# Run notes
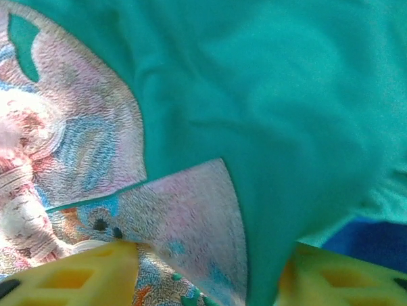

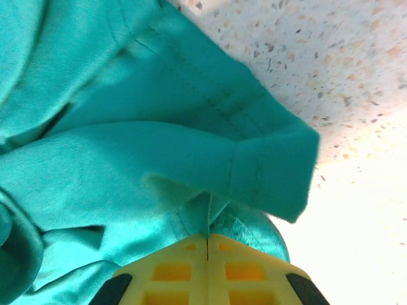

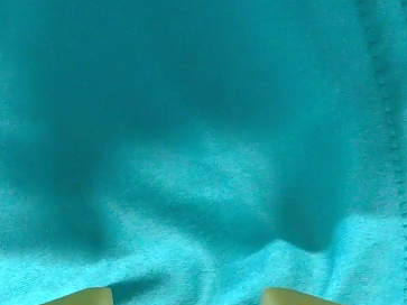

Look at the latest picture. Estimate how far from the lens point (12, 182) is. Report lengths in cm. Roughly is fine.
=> That's 9cm.
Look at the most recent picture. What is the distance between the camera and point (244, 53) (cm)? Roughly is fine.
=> Around 9cm.
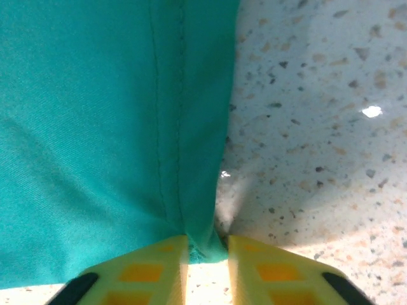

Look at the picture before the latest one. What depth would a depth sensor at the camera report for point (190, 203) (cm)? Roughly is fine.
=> Around 10cm.
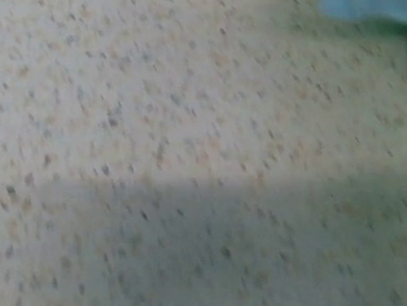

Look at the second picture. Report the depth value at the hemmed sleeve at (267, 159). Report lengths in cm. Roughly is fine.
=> Depth: 9cm.
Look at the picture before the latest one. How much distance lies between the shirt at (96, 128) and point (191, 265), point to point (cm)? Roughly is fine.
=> ~7cm
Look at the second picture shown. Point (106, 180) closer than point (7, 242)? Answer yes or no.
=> yes
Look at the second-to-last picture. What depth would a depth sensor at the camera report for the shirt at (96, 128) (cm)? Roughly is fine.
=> I'd estimate 7cm.
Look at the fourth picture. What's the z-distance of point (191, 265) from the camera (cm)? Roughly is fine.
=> About 11cm from the camera.
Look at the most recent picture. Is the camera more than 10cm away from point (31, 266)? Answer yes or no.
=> yes
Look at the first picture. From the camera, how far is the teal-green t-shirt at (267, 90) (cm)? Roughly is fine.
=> Its depth is about 9cm.
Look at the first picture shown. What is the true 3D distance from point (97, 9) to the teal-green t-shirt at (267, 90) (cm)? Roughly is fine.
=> roughly 6cm
